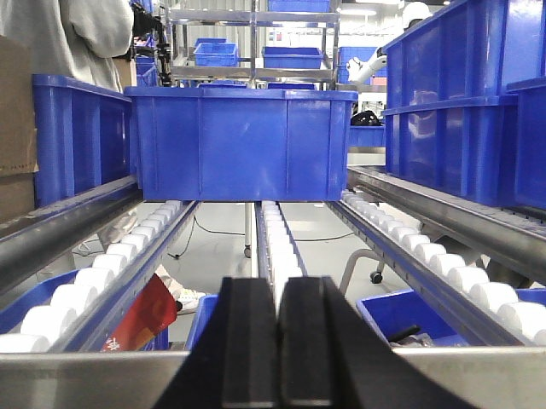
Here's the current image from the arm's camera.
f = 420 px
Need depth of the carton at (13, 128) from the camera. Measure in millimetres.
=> ~466 mm
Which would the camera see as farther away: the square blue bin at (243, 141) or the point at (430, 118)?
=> The point at (430, 118)
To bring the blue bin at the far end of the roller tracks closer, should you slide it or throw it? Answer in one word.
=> Slide
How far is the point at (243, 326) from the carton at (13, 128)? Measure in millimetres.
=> ~479 mm
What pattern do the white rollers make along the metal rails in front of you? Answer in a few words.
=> Evenly spaced parallel rows
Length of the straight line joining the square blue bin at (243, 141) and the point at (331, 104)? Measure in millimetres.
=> ~147 mm
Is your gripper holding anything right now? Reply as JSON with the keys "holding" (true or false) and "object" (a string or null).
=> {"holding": false, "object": null}
